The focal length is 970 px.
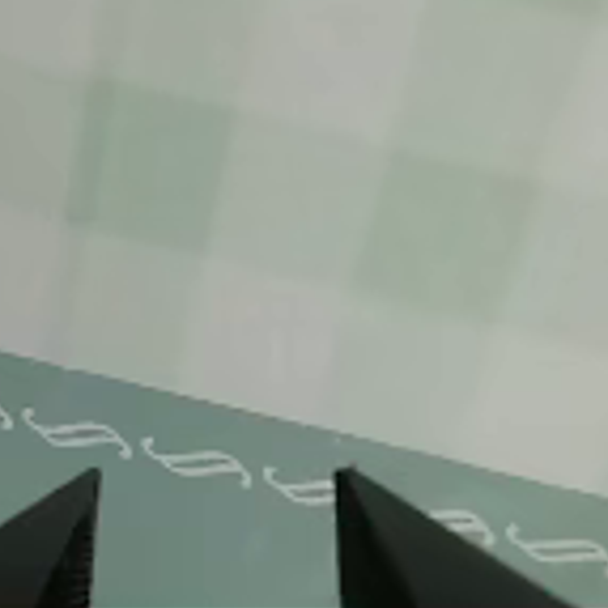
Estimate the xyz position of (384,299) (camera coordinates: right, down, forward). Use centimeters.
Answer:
(2.1, -0.1, 26.4)

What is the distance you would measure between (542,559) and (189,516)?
0.101 m

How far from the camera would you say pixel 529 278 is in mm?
262

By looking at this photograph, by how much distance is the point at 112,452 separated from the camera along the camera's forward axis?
27.7 cm

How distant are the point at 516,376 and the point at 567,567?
0.060 meters

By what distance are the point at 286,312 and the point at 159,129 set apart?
59 millimetres

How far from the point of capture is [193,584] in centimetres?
28.9

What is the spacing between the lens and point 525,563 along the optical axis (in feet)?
0.940

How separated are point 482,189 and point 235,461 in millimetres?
101

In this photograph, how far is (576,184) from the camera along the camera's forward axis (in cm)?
25.5

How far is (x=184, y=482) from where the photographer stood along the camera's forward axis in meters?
0.279

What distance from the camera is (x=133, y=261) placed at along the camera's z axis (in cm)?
26.0

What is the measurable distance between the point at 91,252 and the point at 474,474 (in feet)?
0.402

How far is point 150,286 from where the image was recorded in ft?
0.862

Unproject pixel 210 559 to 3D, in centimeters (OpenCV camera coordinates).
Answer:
(-2.8, 7.5, 28.6)

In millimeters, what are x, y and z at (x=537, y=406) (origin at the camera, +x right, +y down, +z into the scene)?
(63, 28, 272)

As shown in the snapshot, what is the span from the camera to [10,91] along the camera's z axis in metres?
0.247

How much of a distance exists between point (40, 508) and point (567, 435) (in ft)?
0.524
